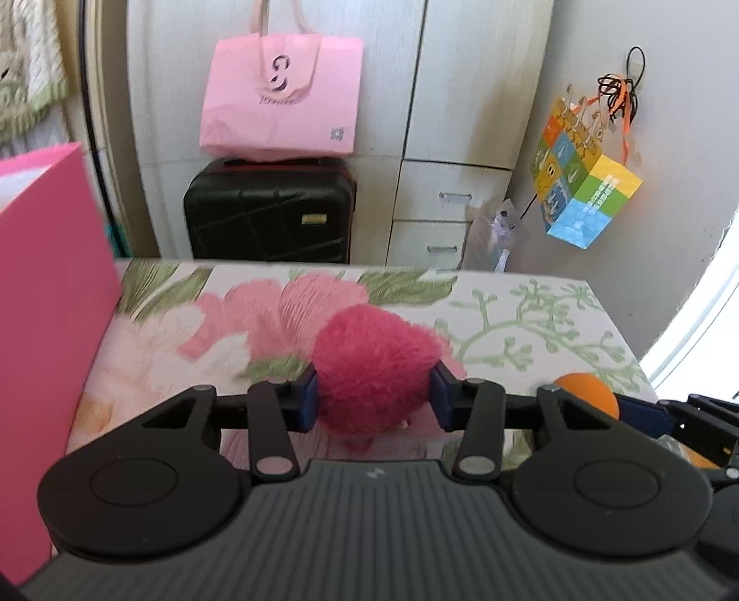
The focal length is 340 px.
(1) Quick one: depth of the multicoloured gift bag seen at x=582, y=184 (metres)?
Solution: 0.489
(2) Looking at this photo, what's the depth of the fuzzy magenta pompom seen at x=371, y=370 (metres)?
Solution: 0.130
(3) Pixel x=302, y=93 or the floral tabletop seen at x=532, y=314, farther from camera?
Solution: pixel x=302, y=93
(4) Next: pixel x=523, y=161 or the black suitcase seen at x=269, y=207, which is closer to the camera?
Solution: black suitcase seen at x=269, y=207
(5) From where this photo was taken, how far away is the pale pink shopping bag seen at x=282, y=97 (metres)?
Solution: 0.586
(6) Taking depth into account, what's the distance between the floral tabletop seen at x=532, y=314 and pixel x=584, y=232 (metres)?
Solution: 0.443
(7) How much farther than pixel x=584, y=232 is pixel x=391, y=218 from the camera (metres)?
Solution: 0.409
